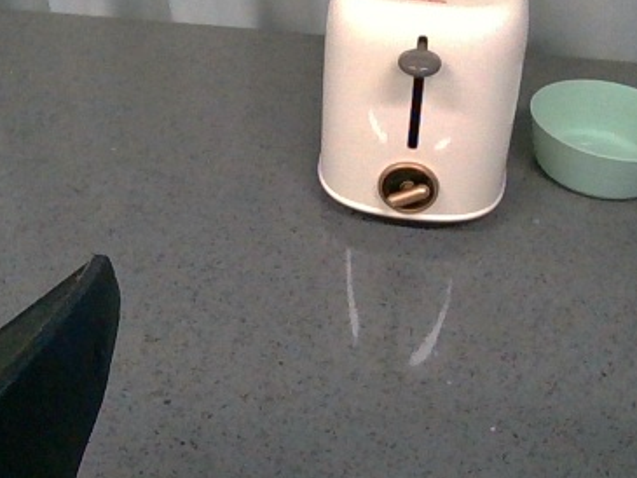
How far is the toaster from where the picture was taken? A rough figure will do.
391mm

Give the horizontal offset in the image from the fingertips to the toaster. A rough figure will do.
45mm to the right

